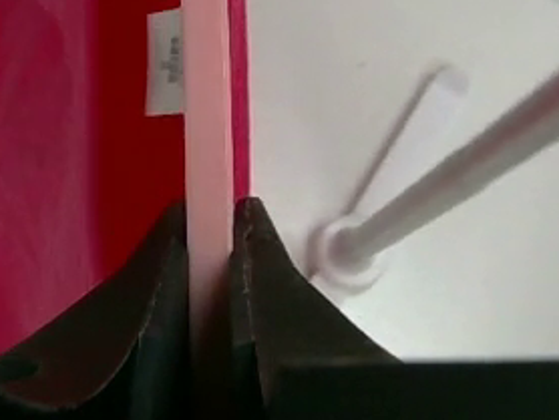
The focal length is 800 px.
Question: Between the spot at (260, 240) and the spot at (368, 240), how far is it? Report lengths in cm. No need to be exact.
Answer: 43 cm

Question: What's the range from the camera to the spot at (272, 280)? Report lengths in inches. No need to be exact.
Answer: 4 in

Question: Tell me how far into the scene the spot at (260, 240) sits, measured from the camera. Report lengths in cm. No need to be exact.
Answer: 12 cm

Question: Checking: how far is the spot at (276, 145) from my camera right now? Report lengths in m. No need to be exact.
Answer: 0.65 m

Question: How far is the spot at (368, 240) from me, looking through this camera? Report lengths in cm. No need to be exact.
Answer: 55 cm

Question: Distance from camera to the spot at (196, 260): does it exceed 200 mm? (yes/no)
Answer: no

